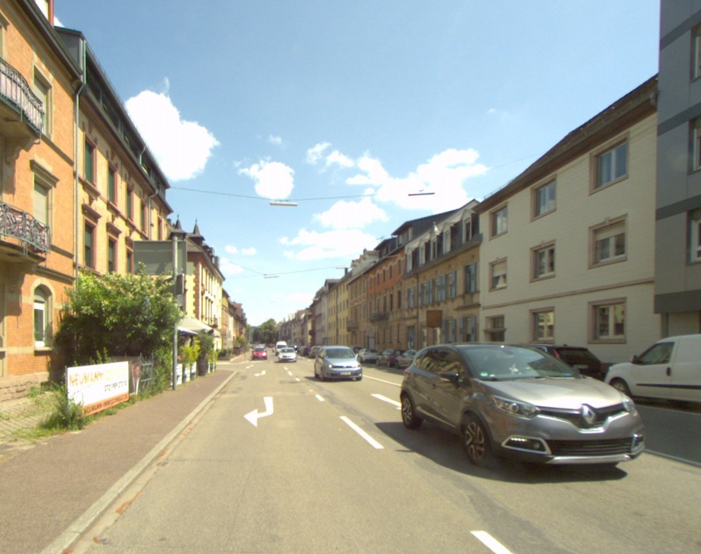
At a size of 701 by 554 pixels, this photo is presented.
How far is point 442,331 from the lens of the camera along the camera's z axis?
115ft

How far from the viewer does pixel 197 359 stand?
19.1m

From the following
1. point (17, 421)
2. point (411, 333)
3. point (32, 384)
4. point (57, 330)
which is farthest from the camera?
point (411, 333)

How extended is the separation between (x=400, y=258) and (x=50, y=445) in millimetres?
40726

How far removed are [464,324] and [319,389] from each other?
55.3ft

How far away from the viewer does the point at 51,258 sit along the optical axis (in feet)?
42.9

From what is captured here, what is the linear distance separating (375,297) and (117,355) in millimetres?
41324

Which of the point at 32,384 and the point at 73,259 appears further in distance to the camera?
the point at 73,259

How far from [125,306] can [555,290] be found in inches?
741

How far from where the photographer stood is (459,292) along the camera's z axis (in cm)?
3248

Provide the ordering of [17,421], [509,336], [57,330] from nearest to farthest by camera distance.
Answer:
1. [17,421]
2. [57,330]
3. [509,336]

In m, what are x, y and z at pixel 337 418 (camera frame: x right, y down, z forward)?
(-0.35, 3.27, 10.03)

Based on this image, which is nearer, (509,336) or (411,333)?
(509,336)

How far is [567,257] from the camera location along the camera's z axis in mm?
22149

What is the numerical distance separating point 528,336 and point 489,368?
17.8 meters

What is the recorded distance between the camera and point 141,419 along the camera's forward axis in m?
8.90

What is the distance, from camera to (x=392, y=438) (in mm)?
7895

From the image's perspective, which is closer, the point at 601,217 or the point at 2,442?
the point at 2,442

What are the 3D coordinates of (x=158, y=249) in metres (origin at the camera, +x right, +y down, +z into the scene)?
(-6.72, -0.99, 14.68)

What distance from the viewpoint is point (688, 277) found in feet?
52.7

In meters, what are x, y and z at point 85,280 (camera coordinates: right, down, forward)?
(-10.04, 0.03, 15.21)

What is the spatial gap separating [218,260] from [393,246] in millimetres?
27190

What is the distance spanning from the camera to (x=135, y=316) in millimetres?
13202
